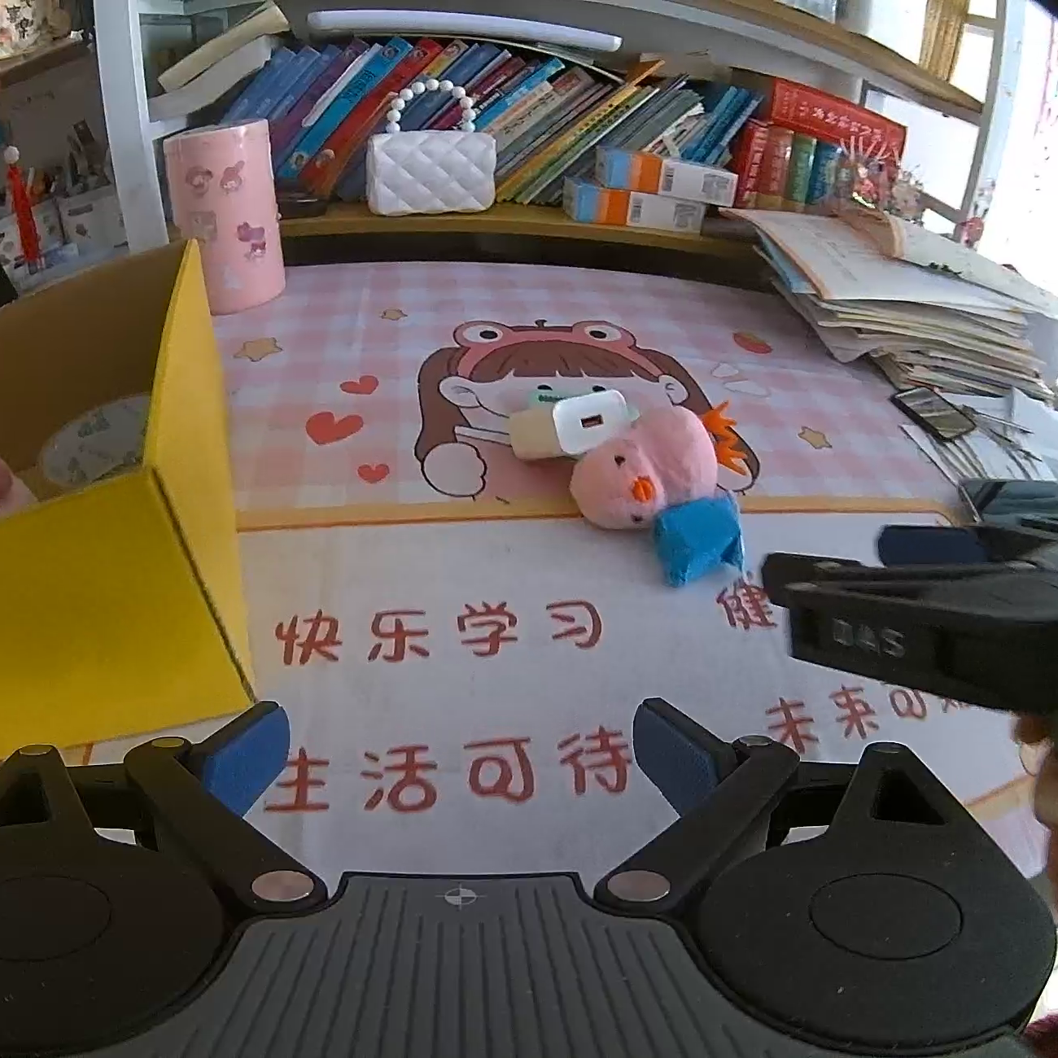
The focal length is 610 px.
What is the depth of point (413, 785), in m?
0.206
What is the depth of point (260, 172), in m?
0.391
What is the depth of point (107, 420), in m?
0.293
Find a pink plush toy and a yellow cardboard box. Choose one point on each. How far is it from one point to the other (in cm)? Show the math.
Pink plush toy: pixel (662, 465), depth ≈ 27.0 cm
Yellow cardboard box: pixel (88, 615), depth ≈ 15.6 cm
Offset across the image ≈ 21.4 cm
Depth offset = 27.0 - 15.6 = 11.4 cm
Total distance = √(offset across the image² + depth offset²) = √(21.4² + 11.4²) = 24.2 cm
